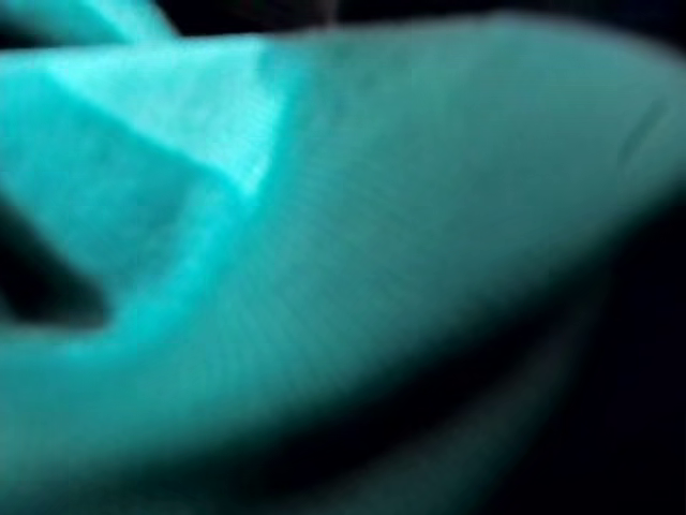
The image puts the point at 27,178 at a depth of 2.0 in.
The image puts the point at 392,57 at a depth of 2.1 in.
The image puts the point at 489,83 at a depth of 2.0 in.
